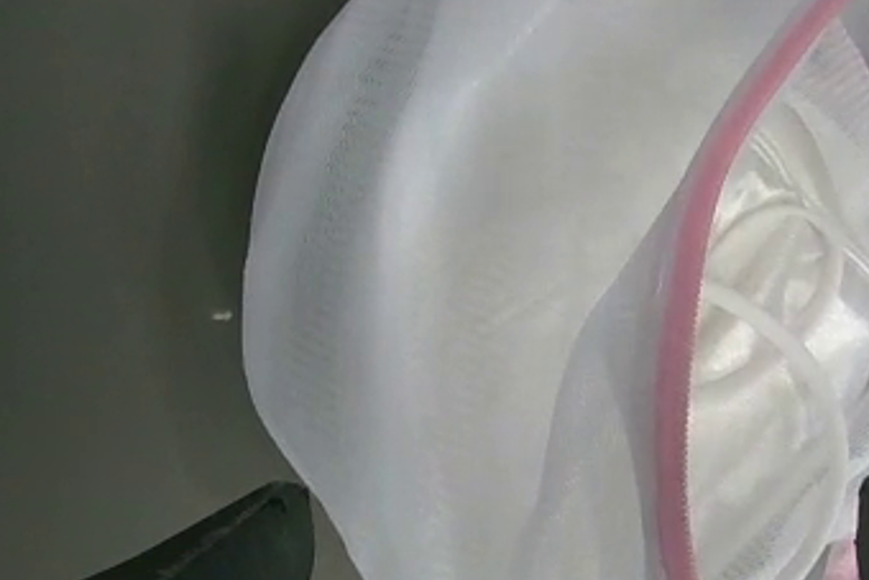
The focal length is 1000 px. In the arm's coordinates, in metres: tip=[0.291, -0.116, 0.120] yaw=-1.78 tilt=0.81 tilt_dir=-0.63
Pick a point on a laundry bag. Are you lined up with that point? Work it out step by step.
Laundry bag: pixel (527, 279)
Going straight down, the gripper lands at: (498, 453)
Gap right in the image ≈ 0.010 m
Gap up in the image ≈ 0.031 m
Image right, in the arm's axes = (cos(yaw), sin(yaw)) = (cos(-1.78), sin(-1.78)) = (-0.208, -0.978)
Image up, in the arm's axes = (-sin(yaw), cos(yaw)) = (0.978, -0.208)
Move = gap right × image right + gap up × image up = 0.010 × (-0.208, -0.978) + 0.031 × (0.978, -0.208) = (0.028, -0.016) m
Goal = tip + move = (0.291, -0.116) + (0.028, -0.016) = (0.319, -0.132) m
Length of the move = √(0.028² + (-0.016)²) = 0.032 m
Lined up (within 0.02 m)? 0.032 ≥ 0.02, so no
